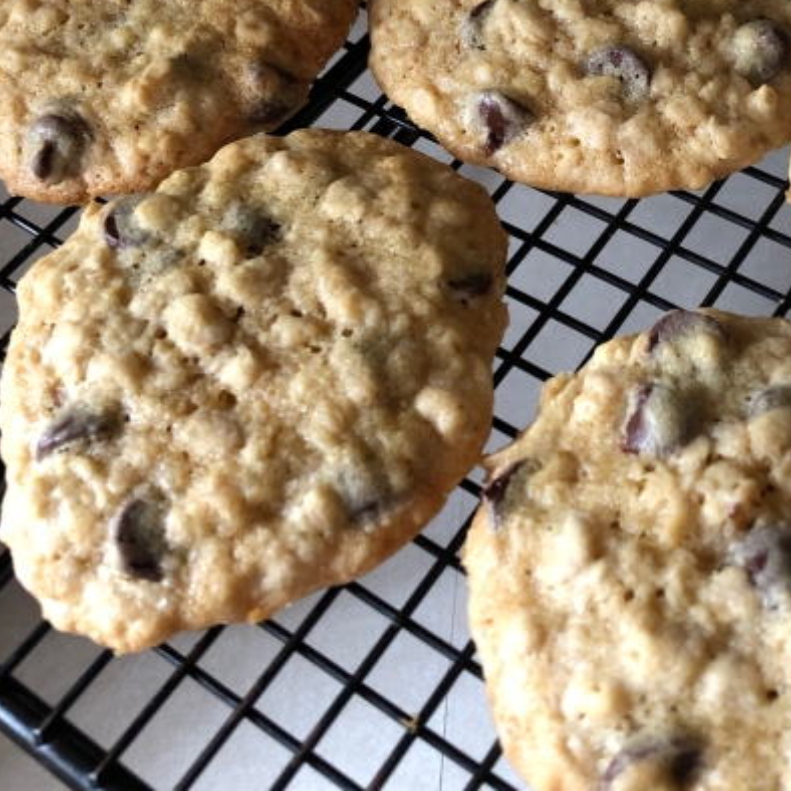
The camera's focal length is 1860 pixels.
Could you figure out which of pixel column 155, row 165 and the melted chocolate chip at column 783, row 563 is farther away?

pixel column 155, row 165

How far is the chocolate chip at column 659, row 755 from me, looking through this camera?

20.0 centimeters

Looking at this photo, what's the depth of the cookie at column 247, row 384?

22.9 centimeters

